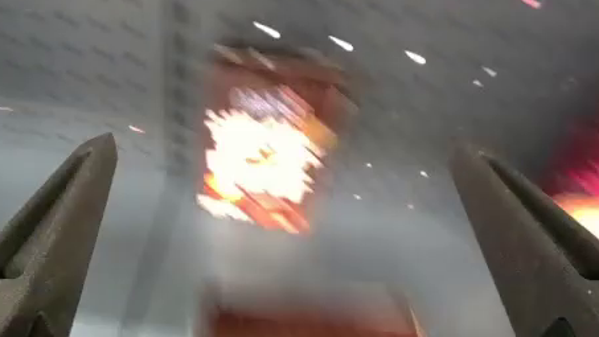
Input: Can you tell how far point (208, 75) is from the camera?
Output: About 335 millimetres from the camera.
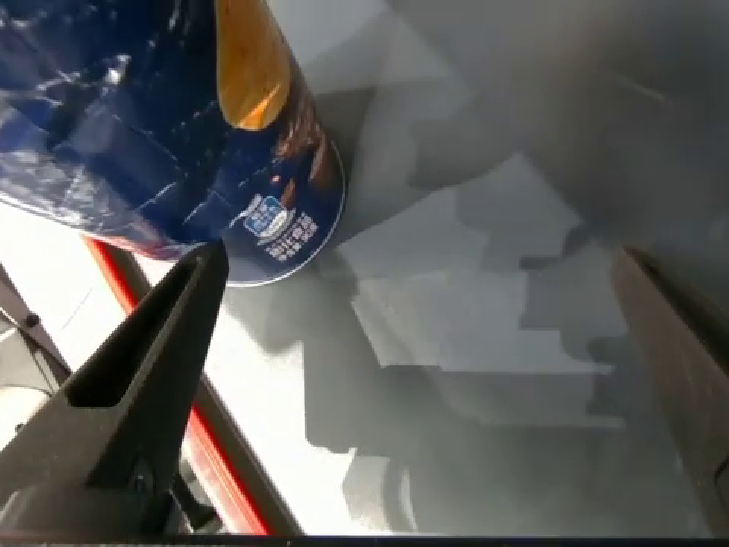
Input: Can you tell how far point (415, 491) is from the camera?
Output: About 164 millimetres from the camera.
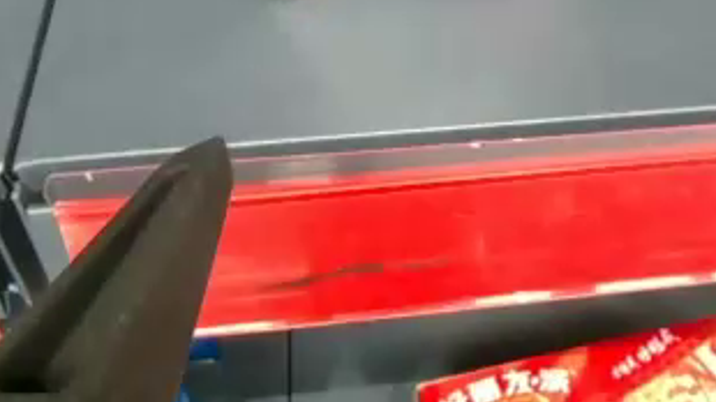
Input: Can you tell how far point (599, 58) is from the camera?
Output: About 193 millimetres from the camera.
